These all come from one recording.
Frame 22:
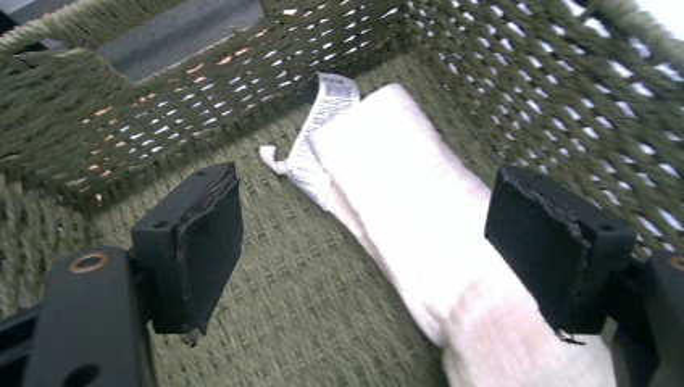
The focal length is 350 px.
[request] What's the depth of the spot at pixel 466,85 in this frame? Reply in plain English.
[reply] 0.208 m from the camera.
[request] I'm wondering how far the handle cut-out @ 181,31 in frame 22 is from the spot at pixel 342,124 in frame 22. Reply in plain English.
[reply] Estimated: 1.247 m.
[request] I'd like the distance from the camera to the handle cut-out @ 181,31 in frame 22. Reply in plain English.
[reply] Maybe 1.197 m.
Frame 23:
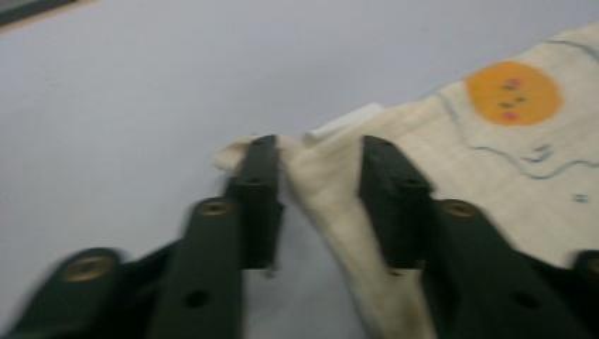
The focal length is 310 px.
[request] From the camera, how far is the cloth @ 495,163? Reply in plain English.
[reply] Roughly 0.114 m from the viewpoint.
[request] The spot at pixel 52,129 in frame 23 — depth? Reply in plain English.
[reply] I'd say 0.130 m.
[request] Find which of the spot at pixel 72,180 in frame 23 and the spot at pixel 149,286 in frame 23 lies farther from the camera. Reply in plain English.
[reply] That would be the spot at pixel 72,180 in frame 23.
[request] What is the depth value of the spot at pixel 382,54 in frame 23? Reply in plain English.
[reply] 0.144 m or so.
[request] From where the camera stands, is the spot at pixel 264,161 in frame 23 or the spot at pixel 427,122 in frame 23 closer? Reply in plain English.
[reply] Should be the spot at pixel 264,161 in frame 23.
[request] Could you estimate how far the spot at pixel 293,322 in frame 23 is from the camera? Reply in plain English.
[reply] The spot at pixel 293,322 in frame 23 sits about 0.094 m away.
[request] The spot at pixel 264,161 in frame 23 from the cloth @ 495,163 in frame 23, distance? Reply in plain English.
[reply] It comes to 0.087 m.
